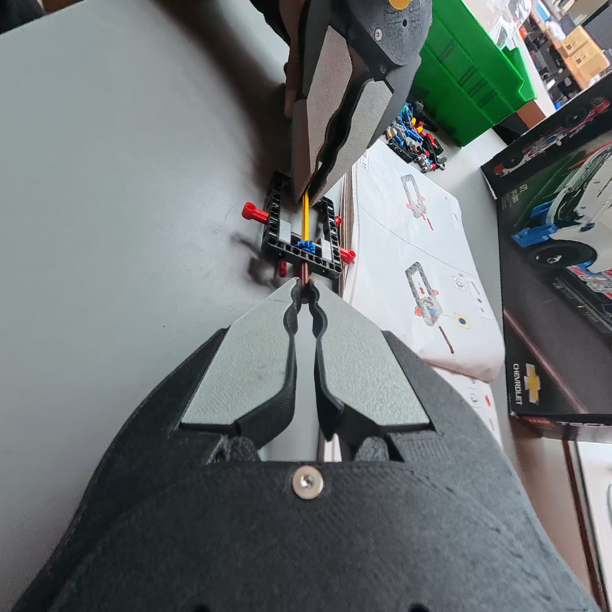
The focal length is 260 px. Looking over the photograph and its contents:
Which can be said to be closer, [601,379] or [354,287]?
[354,287]

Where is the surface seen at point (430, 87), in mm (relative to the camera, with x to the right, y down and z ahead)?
(191, -336, 395)

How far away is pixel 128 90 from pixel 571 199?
498 millimetres

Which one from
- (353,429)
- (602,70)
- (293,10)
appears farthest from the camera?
(602,70)

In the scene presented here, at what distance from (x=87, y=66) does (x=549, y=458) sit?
52.0cm

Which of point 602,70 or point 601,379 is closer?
point 601,379

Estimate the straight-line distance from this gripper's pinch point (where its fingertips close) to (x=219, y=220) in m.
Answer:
0.074

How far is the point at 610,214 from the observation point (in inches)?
11.48

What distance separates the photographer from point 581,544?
0.256 meters

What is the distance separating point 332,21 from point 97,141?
15.7 cm

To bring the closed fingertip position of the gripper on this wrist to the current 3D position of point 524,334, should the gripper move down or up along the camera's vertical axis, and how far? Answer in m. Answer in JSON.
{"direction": "down", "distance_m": 0.047}

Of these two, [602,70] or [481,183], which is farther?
[602,70]

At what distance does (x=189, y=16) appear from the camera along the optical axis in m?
0.222

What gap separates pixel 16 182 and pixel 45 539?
0.504 ft

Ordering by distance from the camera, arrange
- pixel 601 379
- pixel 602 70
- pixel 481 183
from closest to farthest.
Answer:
1. pixel 601 379
2. pixel 481 183
3. pixel 602 70

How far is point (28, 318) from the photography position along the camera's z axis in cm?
11.0

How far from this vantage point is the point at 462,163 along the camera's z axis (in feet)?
1.411

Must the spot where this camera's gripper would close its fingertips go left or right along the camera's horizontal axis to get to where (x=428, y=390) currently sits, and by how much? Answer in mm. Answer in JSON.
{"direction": "right", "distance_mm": 35}

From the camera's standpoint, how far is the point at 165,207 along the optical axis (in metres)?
0.156

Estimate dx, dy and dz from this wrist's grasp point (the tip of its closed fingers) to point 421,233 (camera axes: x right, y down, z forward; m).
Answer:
(0.130, -0.068, 0.137)

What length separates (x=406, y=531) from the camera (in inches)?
1.72

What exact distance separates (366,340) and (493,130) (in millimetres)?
768

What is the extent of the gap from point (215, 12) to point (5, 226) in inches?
10.84

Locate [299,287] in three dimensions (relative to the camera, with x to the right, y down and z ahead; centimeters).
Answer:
(-0.3, -0.9, 13.3)

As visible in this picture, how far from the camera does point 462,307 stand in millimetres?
265

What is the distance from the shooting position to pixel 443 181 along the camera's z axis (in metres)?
0.371

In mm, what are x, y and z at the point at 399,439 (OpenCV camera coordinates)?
(22, 32, 62)
